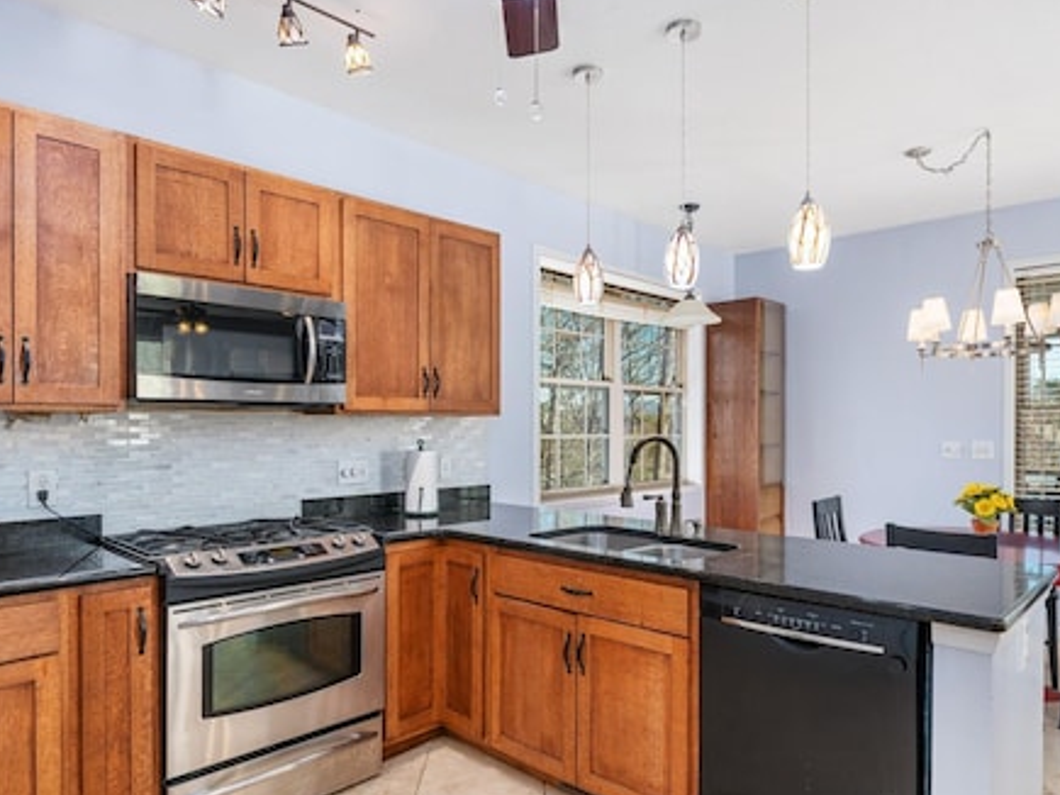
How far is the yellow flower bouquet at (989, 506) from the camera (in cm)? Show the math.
Edge pixels: (955, 504), (1015, 504)
True span ≈ 29.8 cm
Apparent span = 1015 − 955 = 60 px
Focal length ≈ 720 px
Distance from the camera = focal length × true span / apparent span = 720 × 29.8 / 60 = 357.6 cm
